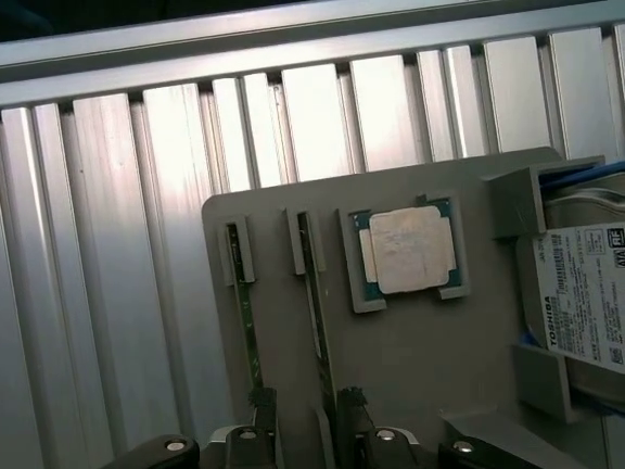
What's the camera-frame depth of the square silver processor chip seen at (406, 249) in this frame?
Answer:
Roughly 22.5 centimeters.
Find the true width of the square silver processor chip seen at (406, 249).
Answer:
About 4.9 centimeters across.
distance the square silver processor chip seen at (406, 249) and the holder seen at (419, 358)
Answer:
It's about 6.4 centimeters.
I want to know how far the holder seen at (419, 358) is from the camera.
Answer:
It's about 23.9 centimeters away.
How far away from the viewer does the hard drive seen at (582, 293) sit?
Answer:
I'd say 18.8 centimeters.
